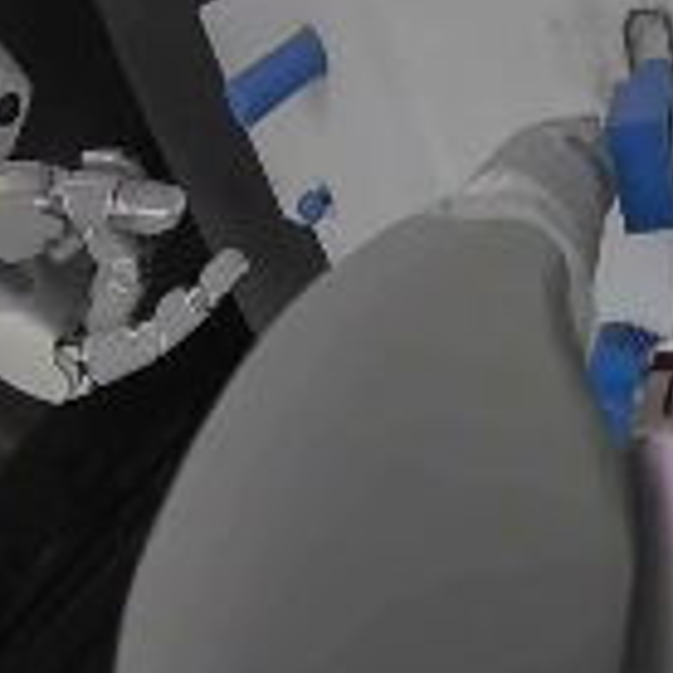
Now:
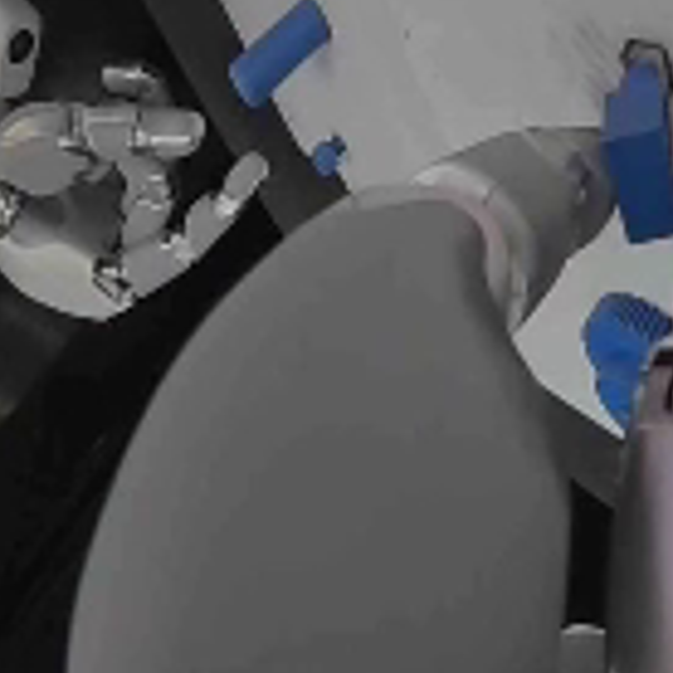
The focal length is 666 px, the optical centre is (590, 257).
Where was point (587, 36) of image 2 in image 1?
[590, 16]
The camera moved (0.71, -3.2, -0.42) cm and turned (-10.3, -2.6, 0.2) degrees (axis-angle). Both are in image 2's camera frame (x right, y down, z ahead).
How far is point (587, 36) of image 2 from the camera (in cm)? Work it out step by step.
Same point in image 1: (590, 16)
Lens distortion: too large to triangulate
Estimated depth ≈ 14.6 cm
